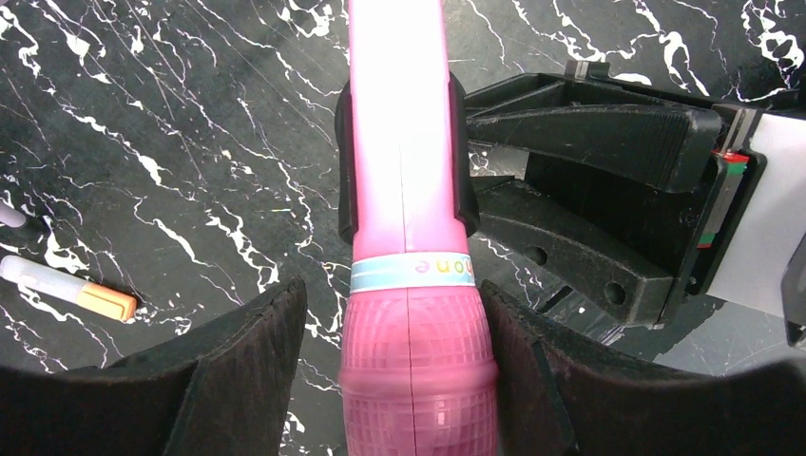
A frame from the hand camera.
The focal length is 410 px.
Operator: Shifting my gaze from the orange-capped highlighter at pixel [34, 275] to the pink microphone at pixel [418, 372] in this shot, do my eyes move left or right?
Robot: Right
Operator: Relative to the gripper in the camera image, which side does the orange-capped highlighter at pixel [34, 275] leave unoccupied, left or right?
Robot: Right
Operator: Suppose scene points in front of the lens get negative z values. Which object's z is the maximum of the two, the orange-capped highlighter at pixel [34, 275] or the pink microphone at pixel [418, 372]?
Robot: The pink microphone
